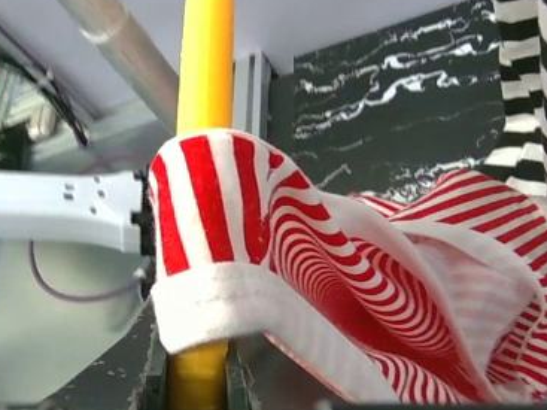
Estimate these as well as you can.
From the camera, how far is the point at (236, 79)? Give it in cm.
Approximately 78.7 cm
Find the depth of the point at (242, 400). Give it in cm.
Approximately 7.9 cm
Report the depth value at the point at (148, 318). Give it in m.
Approximately 0.115 m
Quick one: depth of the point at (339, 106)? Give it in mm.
Approximately 688 mm
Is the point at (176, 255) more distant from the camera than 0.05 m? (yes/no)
Yes
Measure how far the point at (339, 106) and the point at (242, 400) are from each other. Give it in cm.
Approximately 62.9 cm
